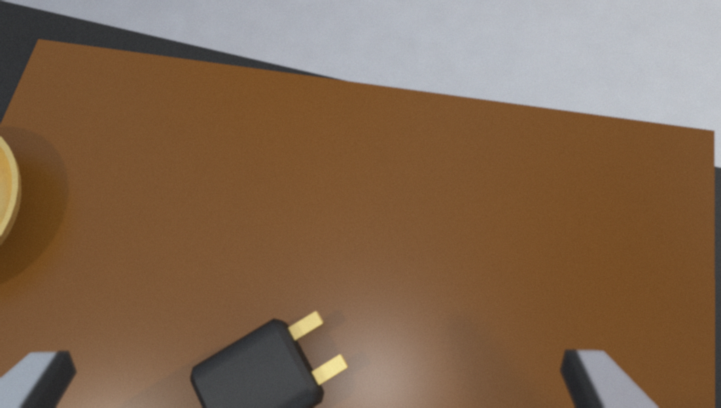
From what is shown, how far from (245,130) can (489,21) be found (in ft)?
3.129

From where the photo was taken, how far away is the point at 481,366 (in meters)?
0.246

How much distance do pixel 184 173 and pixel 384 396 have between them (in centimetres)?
15.3

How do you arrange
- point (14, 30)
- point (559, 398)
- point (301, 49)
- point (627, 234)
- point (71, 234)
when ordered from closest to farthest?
1. point (559, 398)
2. point (627, 234)
3. point (71, 234)
4. point (14, 30)
5. point (301, 49)

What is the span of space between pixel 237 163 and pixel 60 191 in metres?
0.096

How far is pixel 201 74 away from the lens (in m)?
0.308

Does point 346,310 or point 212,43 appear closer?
point 346,310

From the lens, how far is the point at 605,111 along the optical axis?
1.040 metres

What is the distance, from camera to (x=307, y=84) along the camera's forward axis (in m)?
0.301

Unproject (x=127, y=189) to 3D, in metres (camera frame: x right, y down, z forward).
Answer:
(-0.123, -0.007, 0.288)

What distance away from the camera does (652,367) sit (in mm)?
241

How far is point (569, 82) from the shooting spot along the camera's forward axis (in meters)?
1.065

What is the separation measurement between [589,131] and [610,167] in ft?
0.072

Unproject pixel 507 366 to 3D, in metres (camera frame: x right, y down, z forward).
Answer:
(0.066, 0.074, 0.246)

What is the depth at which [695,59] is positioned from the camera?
1.061 m

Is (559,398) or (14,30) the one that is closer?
(559,398)

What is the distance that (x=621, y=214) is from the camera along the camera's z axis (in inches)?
10.40
